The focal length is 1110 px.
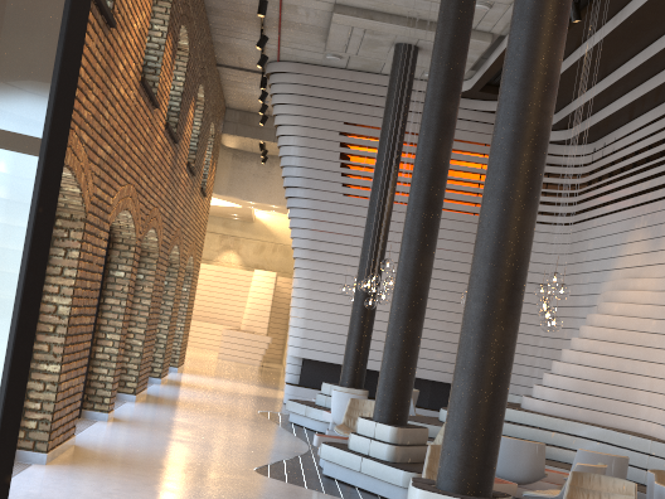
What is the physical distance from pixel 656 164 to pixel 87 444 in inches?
338

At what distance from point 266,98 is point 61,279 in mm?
14746

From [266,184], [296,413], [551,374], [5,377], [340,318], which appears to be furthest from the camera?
[266,184]

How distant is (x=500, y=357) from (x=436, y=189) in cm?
468

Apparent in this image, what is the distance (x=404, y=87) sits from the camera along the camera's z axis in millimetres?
17023

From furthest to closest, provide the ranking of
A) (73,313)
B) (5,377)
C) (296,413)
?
1. (296,413)
2. (73,313)
3. (5,377)

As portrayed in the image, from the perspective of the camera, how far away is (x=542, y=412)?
47.7 feet

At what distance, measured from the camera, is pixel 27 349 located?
2757mm

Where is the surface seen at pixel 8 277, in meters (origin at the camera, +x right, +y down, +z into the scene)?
(-0.82, 0.07, 2.83)

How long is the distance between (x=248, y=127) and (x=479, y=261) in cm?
1942

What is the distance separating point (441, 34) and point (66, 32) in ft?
30.4

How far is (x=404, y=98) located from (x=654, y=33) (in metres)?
4.43

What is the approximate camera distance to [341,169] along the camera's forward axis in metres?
20.1

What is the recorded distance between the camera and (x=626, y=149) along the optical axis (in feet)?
55.3

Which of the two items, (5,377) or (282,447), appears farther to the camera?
(282,447)

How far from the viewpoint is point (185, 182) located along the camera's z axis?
62.3ft

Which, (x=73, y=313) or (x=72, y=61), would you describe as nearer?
(x=72, y=61)

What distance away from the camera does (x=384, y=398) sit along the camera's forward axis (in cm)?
1144

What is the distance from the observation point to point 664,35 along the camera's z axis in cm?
1359

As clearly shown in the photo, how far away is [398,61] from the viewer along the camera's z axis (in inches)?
672

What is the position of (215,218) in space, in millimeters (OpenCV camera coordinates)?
(-4237, -1107, 40734)

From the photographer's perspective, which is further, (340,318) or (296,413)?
(340,318)

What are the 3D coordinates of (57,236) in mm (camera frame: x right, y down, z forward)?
(-2431, -112, 9909)
